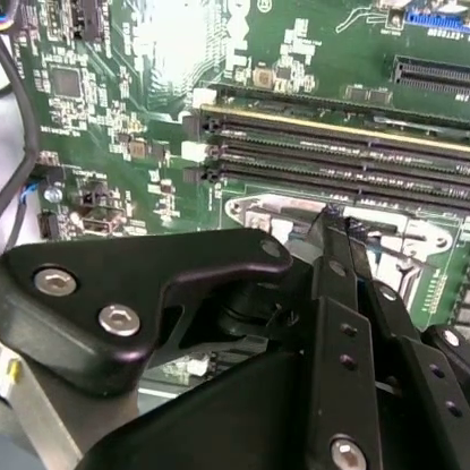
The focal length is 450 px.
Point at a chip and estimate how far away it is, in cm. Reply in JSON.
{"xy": [65, 78], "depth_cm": 18.4}
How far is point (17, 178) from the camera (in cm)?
18.2
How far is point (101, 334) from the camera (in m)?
0.068
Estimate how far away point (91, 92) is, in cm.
18.6
